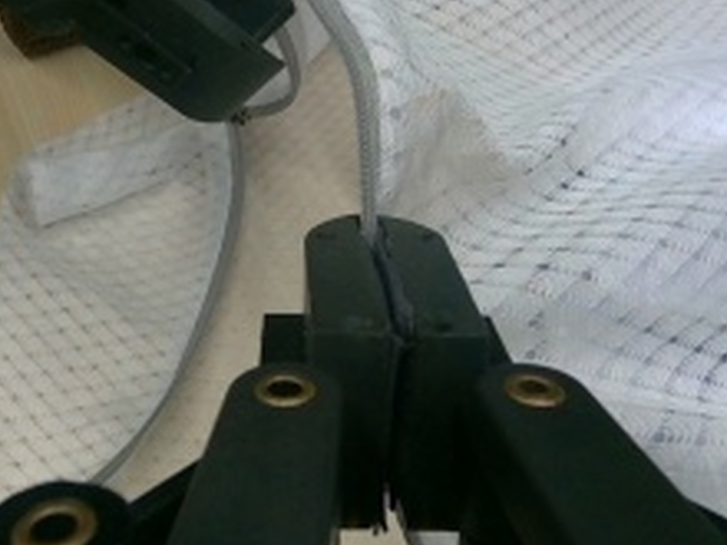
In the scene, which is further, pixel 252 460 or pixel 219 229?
pixel 219 229

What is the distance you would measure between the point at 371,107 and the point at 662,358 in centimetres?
12.6

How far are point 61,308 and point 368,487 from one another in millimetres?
161

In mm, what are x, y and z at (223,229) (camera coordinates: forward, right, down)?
(246, -49, -15)

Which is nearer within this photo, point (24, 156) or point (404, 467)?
point (404, 467)

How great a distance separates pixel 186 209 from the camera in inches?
9.73

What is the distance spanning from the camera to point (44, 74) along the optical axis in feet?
0.888

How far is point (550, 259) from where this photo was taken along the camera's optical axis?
0.193 meters

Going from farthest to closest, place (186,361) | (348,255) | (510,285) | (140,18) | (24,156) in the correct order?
(24,156) → (186,361) → (510,285) → (140,18) → (348,255)

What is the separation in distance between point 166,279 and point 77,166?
5.2 cm

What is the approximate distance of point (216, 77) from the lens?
163 millimetres

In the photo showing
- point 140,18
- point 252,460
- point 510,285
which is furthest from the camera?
point 510,285

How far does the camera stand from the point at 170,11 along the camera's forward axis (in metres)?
0.148

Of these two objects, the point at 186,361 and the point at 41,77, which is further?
the point at 41,77

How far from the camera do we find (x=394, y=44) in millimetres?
131

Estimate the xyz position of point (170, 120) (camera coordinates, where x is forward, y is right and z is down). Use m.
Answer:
(0.261, -0.073, -0.057)

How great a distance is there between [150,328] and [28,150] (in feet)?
0.289

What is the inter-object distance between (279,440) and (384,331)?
0.063ft

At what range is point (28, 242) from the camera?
0.225 meters

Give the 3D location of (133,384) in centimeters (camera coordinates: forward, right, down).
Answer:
(21.1, -6.8, 3.3)

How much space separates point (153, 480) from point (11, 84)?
167mm

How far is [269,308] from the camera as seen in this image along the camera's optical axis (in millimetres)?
234

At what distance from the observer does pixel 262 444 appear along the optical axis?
65mm
